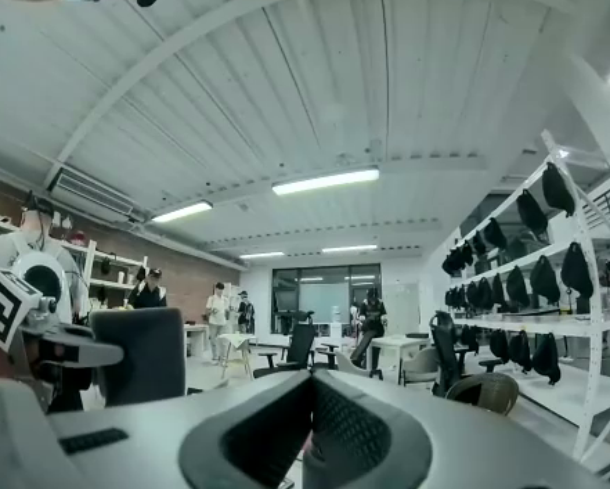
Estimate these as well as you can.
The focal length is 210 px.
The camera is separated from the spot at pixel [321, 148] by 2.3 m.
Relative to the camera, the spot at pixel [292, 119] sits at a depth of 1.9 m.
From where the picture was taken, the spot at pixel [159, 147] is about 2.2 m away.
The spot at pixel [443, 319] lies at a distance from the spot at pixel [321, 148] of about 2.2 m.
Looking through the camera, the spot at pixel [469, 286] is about 1.6 m away.
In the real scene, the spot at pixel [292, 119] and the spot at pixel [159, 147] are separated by 1.6 m, point to point.
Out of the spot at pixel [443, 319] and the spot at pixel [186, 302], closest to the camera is the spot at pixel [443, 319].
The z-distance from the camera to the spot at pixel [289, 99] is 1.7 m.
